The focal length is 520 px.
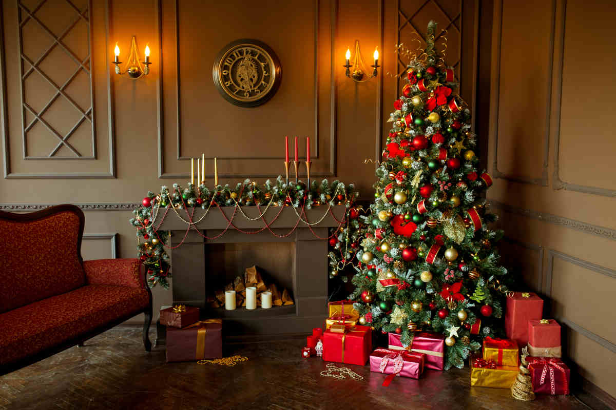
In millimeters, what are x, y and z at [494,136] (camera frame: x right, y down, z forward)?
(1658, -609, 4582)

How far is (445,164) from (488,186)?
39 centimetres

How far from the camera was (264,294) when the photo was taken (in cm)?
425

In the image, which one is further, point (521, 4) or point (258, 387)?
point (521, 4)

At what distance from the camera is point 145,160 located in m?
4.48

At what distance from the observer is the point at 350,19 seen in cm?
452

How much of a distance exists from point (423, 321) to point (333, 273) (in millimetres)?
881

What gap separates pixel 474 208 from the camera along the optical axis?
11.7ft

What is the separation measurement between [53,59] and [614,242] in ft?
14.3

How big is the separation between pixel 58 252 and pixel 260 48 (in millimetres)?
2293

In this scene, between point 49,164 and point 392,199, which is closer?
point 392,199

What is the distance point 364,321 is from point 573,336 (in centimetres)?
141

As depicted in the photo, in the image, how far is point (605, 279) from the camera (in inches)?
121

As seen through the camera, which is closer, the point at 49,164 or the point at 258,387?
the point at 258,387

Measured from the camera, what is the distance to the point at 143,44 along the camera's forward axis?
439 centimetres

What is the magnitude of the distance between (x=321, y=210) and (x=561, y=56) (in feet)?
6.64

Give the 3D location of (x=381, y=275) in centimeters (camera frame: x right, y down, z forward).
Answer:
(54, 52, 377)

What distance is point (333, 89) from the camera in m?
4.53

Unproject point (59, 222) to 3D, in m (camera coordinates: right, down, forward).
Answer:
(-1.82, 0.13, 3.77)

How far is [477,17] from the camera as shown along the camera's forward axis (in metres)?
4.55

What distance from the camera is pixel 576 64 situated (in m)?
3.36
